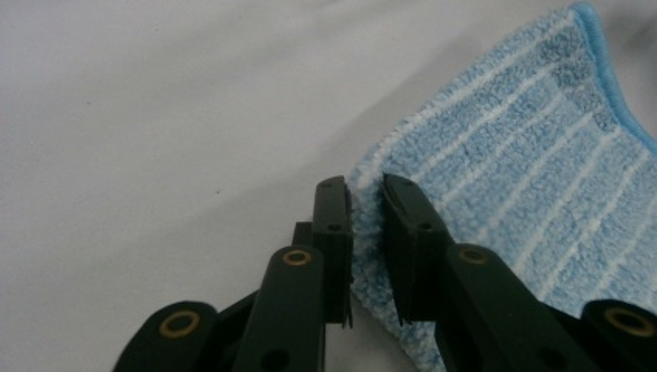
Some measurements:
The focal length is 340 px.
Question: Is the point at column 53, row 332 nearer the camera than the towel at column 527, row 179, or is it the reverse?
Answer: The point at column 53, row 332.

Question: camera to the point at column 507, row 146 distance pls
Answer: 113mm.

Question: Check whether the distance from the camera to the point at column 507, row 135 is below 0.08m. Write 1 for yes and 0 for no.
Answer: 0

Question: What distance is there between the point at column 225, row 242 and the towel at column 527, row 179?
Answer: 100mm.

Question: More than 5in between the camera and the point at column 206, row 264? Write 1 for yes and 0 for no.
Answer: 0

